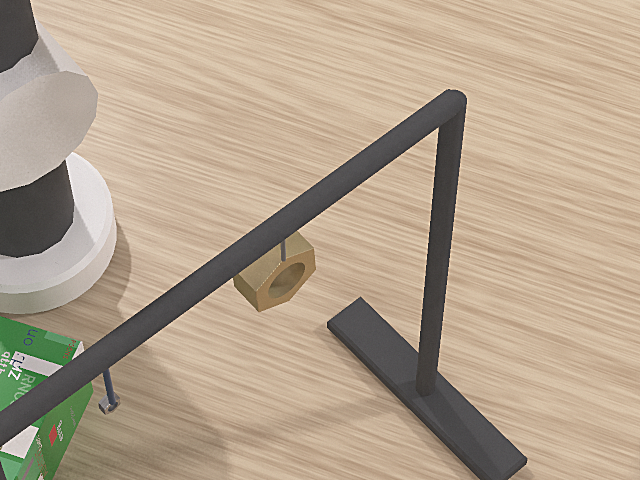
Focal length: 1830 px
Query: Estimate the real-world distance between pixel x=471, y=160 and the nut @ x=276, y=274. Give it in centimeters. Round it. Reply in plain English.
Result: Somewhere around 41 cm.
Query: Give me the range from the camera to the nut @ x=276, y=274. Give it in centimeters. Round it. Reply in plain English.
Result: Roughly 92 cm from the viewpoint.
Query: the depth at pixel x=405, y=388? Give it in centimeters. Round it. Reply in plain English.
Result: It's about 119 cm away.
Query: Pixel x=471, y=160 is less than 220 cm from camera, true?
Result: Yep.
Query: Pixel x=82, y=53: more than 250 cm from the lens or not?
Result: Nope.
